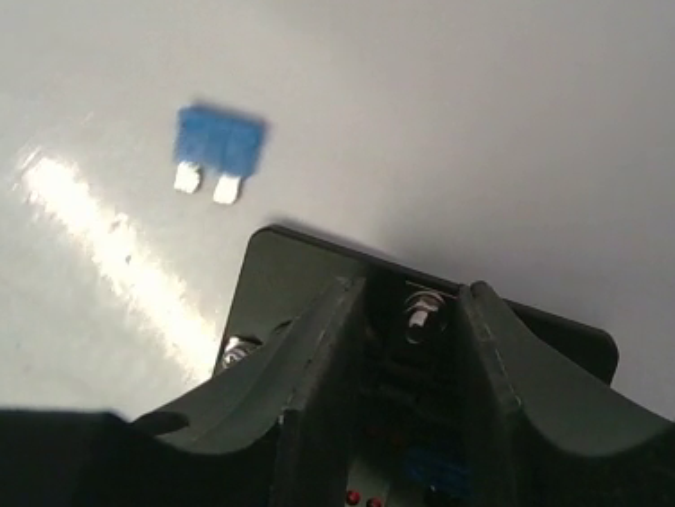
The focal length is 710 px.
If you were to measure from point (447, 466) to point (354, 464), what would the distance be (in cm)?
2.0

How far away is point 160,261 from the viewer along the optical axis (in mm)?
175

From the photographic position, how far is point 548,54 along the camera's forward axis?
5.75 inches

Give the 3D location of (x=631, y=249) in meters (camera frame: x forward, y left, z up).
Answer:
(0.147, -0.064, 0.001)

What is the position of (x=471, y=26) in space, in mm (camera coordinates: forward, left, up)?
(149, -29, 50)

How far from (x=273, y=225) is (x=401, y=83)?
44 millimetres

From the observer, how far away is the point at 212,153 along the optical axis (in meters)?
0.17

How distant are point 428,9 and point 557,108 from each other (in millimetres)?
36

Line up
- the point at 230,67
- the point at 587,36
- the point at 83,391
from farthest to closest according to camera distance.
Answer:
the point at 83,391
the point at 230,67
the point at 587,36

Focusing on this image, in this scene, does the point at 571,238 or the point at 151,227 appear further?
the point at 151,227

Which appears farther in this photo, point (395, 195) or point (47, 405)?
point (47, 405)

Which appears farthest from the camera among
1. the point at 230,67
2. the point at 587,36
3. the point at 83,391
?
the point at 83,391

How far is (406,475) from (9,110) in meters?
0.13

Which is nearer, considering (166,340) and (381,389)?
(381,389)

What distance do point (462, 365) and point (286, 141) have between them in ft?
0.22

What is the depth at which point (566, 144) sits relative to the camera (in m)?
0.15

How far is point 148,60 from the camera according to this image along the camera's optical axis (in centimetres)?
16.9

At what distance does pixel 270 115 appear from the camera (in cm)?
16.3

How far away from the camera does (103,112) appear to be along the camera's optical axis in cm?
17.3

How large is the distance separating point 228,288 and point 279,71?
0.05 m

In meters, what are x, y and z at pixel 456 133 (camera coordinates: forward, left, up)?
(0.153, -0.026, 0.026)

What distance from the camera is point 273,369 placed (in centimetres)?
9.5

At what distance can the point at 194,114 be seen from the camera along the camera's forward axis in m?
0.17
